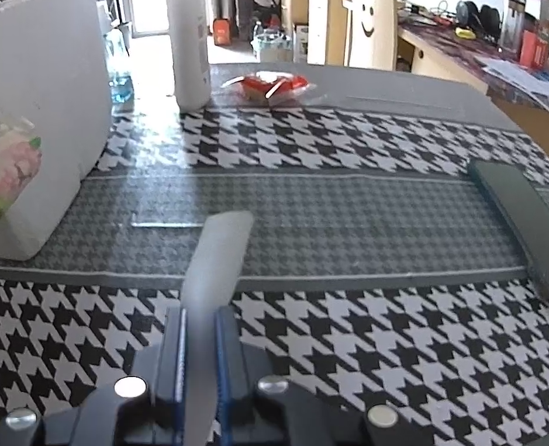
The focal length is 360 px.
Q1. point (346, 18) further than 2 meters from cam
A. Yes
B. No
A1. B. No

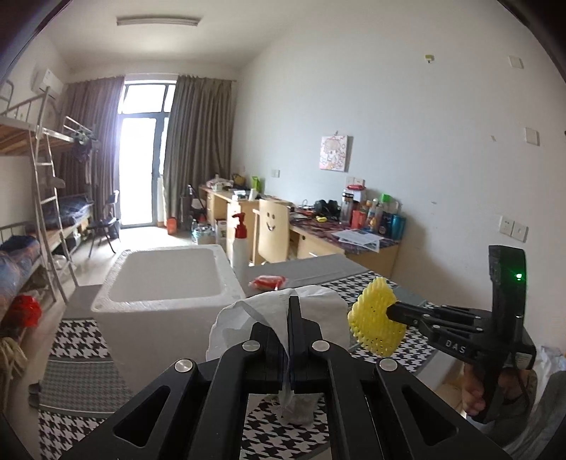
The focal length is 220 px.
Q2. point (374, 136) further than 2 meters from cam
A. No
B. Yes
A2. A. No

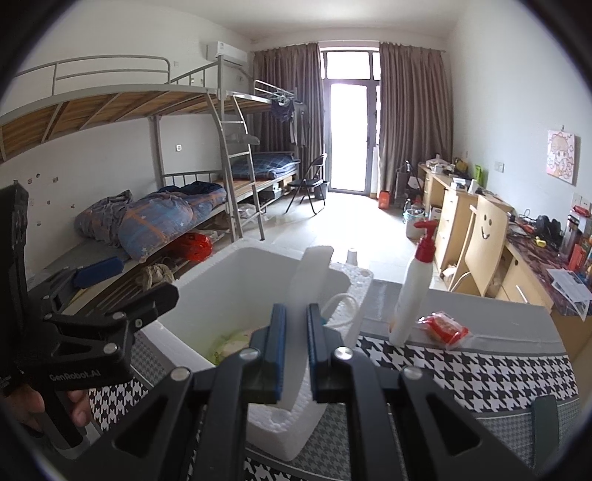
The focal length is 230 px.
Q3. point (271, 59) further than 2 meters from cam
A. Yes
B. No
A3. A. Yes

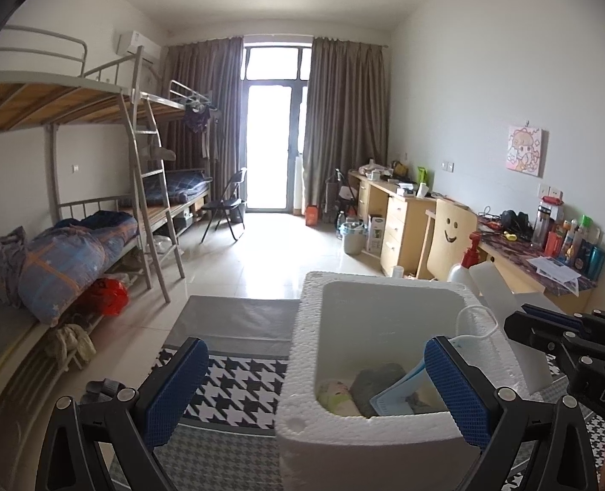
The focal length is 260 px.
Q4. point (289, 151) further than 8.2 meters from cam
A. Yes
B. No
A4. B. No

